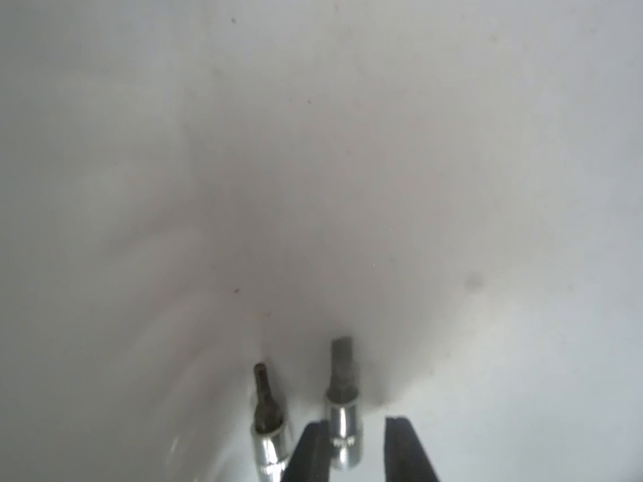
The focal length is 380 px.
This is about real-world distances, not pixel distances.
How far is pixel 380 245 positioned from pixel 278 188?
1.16 inches

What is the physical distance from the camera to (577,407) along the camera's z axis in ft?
0.347

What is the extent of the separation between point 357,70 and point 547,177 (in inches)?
2.04

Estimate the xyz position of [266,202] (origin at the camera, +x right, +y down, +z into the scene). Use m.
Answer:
(-0.013, -0.010, 0.098)

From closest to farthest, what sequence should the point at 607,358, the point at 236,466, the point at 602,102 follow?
1. the point at 602,102
2. the point at 607,358
3. the point at 236,466

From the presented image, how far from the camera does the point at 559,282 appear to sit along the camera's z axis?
0.309ft

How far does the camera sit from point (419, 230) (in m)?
0.095

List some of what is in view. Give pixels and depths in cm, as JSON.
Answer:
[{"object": "storage box", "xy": [355, 106], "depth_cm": 8.7}]

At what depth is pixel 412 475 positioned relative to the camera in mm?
71

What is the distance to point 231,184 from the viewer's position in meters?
0.098

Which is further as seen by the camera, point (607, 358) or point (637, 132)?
point (607, 358)

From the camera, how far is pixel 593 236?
89 mm

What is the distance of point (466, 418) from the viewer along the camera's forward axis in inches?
4.42

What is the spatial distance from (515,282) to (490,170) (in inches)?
1.18

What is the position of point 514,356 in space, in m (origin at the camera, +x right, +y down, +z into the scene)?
(0.055, 0.030, 0.104)

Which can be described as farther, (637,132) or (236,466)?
(236,466)

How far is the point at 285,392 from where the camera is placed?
0.374 feet
